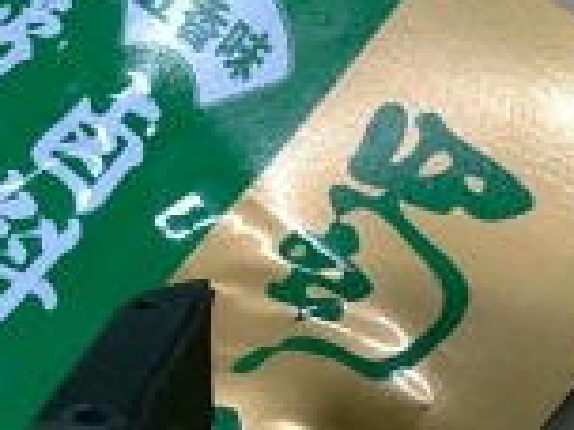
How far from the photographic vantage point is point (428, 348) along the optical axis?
0.395ft

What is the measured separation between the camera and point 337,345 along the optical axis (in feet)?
0.408

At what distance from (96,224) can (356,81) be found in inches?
1.98

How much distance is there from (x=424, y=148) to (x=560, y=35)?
2.7 centimetres

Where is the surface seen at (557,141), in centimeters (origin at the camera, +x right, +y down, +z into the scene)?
(4.1, -1.1, 12.3)

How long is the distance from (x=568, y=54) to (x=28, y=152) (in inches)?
3.69

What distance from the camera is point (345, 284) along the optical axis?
127mm

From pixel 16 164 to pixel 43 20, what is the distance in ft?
0.096

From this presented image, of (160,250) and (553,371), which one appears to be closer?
(553,371)

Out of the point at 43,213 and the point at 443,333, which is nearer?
the point at 443,333

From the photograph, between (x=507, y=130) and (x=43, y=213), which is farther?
(x=43, y=213)

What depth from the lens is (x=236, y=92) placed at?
0.142 meters

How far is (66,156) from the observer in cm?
14.9

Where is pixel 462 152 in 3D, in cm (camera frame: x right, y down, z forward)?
(2.7, -1.0, 12.7)

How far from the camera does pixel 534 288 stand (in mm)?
118

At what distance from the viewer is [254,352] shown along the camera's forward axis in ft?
0.420

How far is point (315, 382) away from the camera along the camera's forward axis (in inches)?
4.87

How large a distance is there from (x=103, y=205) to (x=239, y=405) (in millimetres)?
43

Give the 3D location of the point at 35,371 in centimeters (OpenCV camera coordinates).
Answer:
(-4.1, 2.6, 13.7)

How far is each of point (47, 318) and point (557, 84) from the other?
0.298 ft

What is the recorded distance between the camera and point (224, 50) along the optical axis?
0.145 meters
